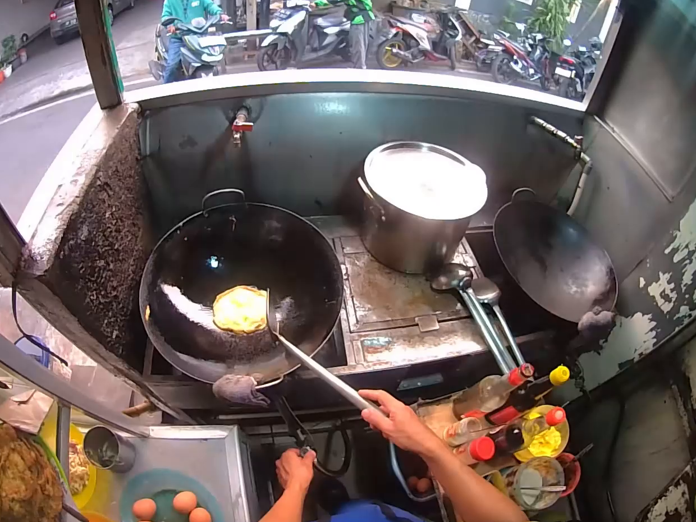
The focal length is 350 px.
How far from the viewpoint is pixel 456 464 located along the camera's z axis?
420 millimetres

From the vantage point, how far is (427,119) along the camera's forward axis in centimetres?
95.1

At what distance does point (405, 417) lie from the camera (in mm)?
495

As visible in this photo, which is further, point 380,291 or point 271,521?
point 380,291

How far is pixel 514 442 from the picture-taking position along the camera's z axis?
57.9 centimetres

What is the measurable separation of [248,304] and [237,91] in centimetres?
57.4

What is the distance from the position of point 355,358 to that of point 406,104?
0.715m

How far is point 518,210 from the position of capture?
105.5 centimetres

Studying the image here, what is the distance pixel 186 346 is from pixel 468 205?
75.8 cm

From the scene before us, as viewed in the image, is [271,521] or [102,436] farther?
[102,436]

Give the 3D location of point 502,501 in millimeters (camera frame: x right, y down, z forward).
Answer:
(213, 332, 353)

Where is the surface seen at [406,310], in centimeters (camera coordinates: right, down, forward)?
(14.7, 12.4, 86.0)

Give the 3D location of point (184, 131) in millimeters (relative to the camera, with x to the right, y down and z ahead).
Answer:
(-442, -348, 814)

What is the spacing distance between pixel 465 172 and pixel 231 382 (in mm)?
755

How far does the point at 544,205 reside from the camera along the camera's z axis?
3.423 feet

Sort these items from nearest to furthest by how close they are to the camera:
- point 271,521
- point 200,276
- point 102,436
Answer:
point 271,521, point 102,436, point 200,276

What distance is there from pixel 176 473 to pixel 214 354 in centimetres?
29.1

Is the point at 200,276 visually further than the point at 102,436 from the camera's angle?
Yes

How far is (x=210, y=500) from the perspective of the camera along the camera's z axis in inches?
20.29

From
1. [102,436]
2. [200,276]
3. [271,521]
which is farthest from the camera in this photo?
[200,276]

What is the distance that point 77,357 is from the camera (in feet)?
4.990

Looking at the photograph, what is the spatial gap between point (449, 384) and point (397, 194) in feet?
1.771

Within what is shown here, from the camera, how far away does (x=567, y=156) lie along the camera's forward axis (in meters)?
1.113
